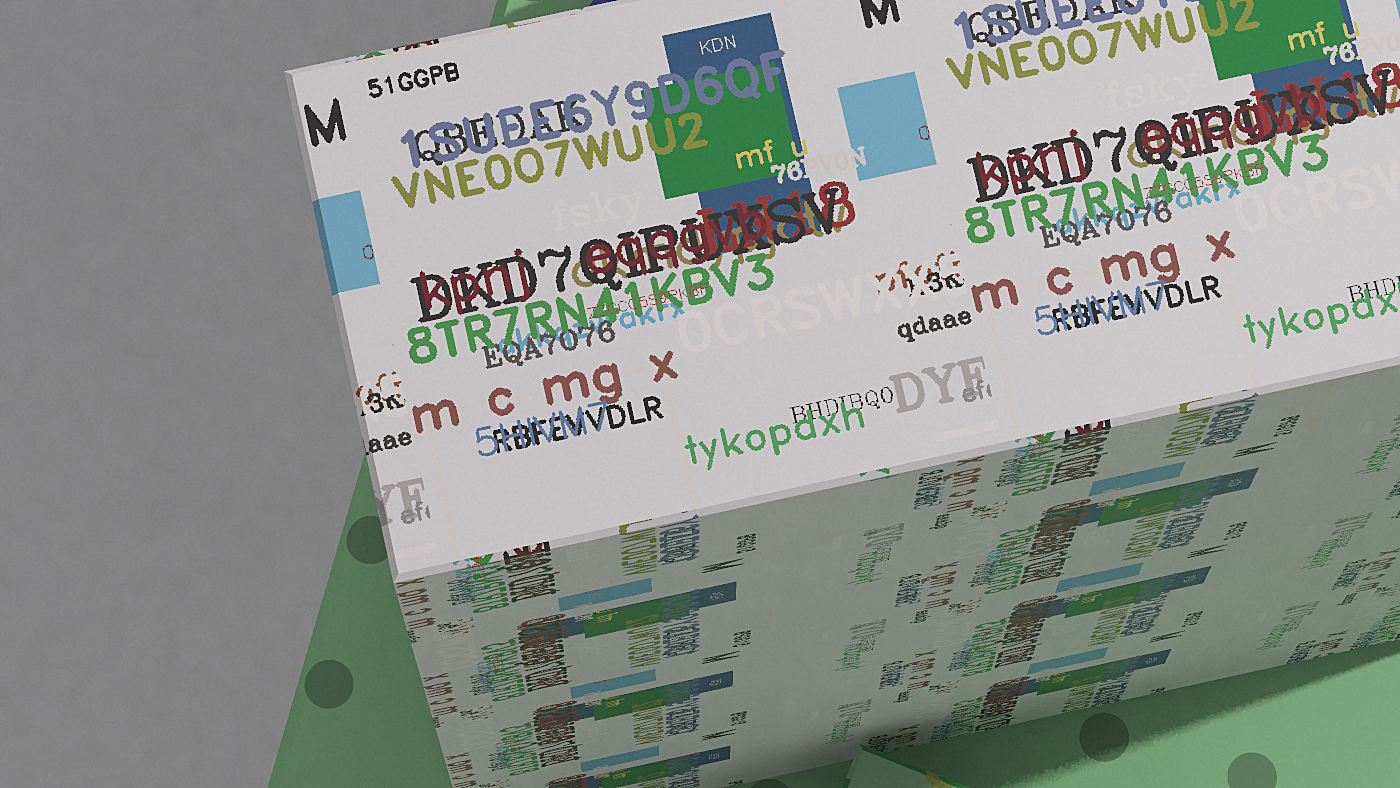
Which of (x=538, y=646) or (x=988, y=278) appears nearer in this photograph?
(x=988, y=278)

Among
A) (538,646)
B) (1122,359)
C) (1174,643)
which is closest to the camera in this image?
(1122,359)

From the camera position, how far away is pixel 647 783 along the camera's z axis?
0.84 metres

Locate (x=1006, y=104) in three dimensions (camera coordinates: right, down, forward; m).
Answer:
(0.036, -0.034, 0.657)

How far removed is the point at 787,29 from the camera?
65.9 centimetres

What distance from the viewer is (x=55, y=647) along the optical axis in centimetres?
179.1

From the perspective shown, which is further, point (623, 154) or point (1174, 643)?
point (1174, 643)

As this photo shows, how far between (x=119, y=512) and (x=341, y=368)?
0.08 m

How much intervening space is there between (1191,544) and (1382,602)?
0.306 feet

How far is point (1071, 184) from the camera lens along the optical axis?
65.5 centimetres

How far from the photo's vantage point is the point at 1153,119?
25.87 inches

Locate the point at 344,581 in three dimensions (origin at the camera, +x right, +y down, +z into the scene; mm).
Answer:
(-54, 29, 869)

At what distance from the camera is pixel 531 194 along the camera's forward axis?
65.5cm

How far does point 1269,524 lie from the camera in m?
0.74

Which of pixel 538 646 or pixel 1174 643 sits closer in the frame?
pixel 538 646

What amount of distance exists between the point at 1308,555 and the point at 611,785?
0.395 feet

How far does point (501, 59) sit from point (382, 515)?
5.5 cm

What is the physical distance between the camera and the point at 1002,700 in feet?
2.75

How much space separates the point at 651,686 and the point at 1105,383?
0.408ft

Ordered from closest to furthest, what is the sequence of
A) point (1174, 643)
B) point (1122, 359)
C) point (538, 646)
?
1. point (1122, 359)
2. point (538, 646)
3. point (1174, 643)

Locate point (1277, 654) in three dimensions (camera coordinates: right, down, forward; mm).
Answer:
(87, 39, 854)

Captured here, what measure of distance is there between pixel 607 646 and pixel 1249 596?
11.6 centimetres

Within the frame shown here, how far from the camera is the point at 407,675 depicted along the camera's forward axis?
86.6 centimetres
